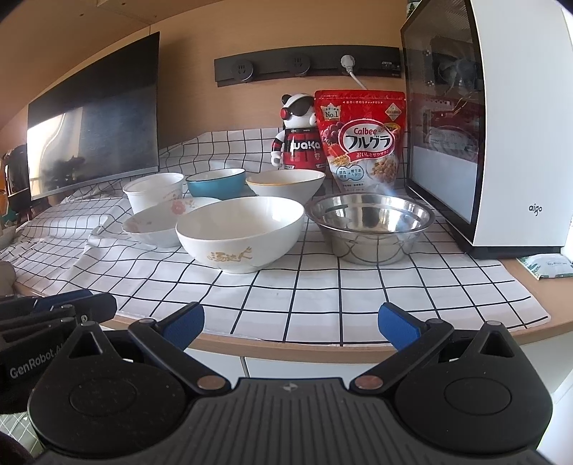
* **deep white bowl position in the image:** column 152, row 191
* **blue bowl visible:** Y
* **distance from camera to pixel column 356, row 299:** 25.6 cm
